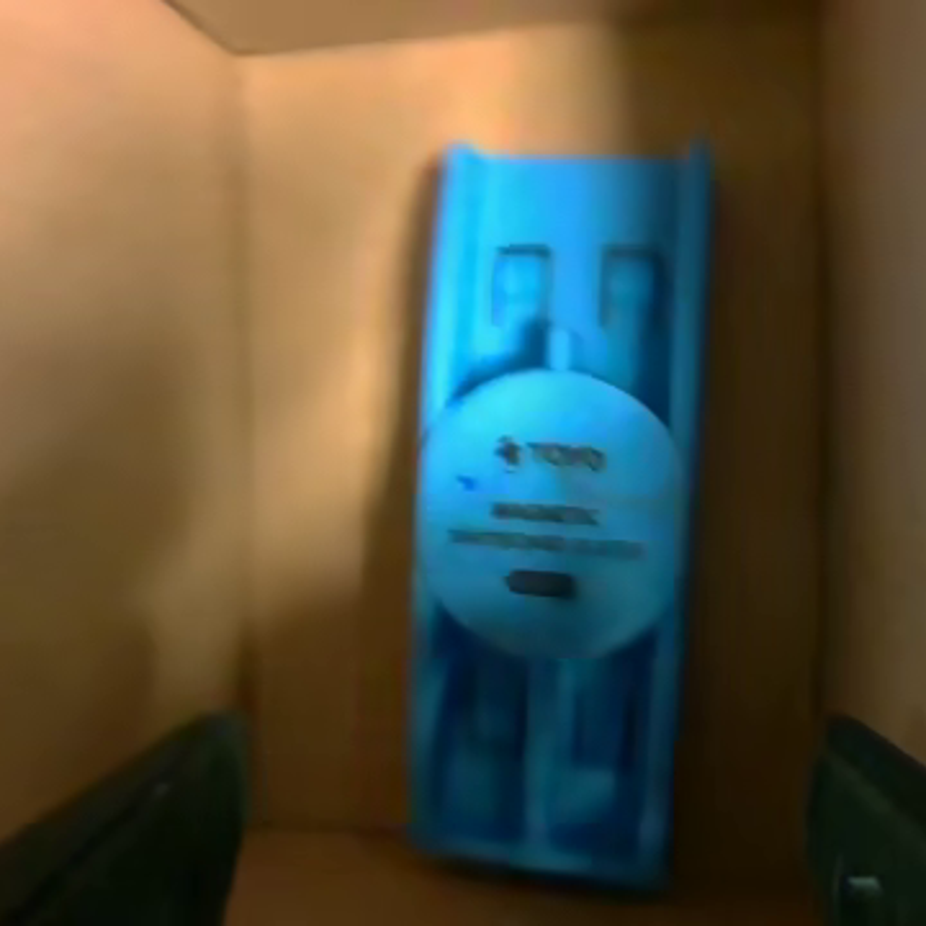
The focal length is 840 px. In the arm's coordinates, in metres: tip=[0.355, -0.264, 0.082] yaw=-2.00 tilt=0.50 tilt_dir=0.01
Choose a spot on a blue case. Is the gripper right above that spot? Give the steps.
Blue case: pixel (556, 515)
Spot straight below the gripper: (584, 646)
Offset right in the image ≈ -0.005 m
Offset up in the image ≈ 0.024 m
Image right, in the arm's axes = (cos(yaw), sin(yaw)) = (cos(-2.00), sin(-2.00)) = (-0.416, -0.909)
Image up, in the arm's axes = (-sin(yaw), cos(yaw)) = (0.909, -0.416)
Move = offset right · image right + offset up · image up = -0.005 · (-0.416, -0.909) + 0.024 · (0.909, -0.416) = (0.024, -0.005) m
Goal = tip + move = (0.355, -0.264) + (0.024, -0.005) = (0.379, -0.269) m
Distance to move = √(0.024² + (-0.005)²) = 0.025 m
Lined up (within 0.02 m)? 0.025 ≥ 0.02, so no
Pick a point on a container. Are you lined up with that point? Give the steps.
Container: pixel (21, 387)
Spot straight below the gripper: (584, 646)
Offset right in the image ≈ -0.087 m
Offset up in the image ≈ 0.045 m
Image right, in the arm's axes = (cos(yaw), sin(yaw)) = (cos(-2.00), sin(-2.00)) = (-0.416, -0.909)
Image up, in the arm's axes = (-sin(yaw), cos(yaw)) = (0.909, -0.416)
Move = offset right · image right + offset up · image up = -0.087 · (-0.416, -0.909) + 0.045 · (0.909, -0.416) = (0.077, 0.060) m
Goal = tip + move = (0.355, -0.264) + (0.077, 0.060) = (0.432, -0.204) m
Distance to move = √(0.077² + 0.060²) = 0.098 m
Lined up (within 0.02 m)? 0.098 ≥ 0.02, so no
